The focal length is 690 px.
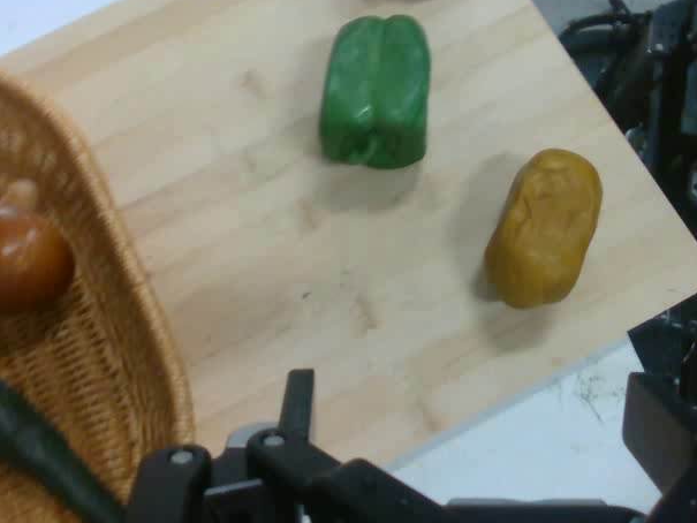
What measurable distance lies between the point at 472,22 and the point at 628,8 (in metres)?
0.547

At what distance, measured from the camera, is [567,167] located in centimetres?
37.8

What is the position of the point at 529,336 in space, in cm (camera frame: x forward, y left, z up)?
(40.9, -10.6, -4.4)

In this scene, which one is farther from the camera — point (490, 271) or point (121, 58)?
point (121, 58)

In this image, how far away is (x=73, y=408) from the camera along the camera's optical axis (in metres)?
0.402

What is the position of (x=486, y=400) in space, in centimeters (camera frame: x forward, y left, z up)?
(40.3, -8.0, -8.0)

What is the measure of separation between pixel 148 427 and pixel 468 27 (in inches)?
12.51

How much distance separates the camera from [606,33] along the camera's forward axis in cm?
94.3

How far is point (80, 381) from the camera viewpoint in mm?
405

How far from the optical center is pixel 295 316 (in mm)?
418

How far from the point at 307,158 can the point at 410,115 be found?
8.6cm

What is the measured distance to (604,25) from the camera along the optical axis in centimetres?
94.3

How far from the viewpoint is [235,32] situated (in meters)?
0.465

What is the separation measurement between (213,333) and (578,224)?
217 millimetres

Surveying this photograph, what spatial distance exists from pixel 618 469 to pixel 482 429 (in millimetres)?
79

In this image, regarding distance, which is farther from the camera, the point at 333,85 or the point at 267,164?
the point at 267,164

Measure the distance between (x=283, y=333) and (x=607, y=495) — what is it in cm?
20.6

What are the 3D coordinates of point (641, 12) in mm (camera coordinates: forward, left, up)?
(889, -369, 316)

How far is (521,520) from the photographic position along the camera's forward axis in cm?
10.5

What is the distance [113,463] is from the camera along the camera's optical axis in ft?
1.282

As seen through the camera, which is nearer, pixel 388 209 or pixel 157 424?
pixel 157 424
